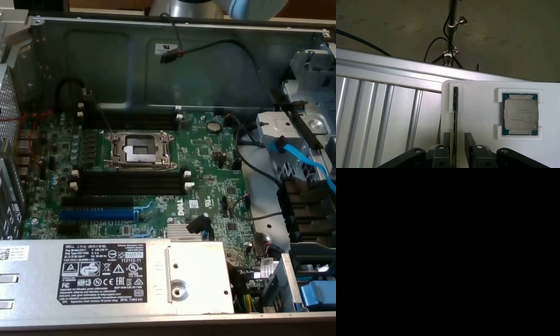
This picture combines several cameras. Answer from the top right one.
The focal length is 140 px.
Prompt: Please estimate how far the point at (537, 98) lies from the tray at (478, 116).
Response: 77 mm

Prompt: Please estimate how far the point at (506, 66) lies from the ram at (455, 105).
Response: 1020 mm

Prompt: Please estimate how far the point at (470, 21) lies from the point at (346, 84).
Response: 1083 mm

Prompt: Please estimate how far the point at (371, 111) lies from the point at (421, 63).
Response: 94 mm

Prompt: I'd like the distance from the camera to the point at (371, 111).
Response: 185 mm

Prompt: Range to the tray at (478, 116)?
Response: 180 mm

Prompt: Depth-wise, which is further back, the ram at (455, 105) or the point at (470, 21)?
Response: the point at (470, 21)

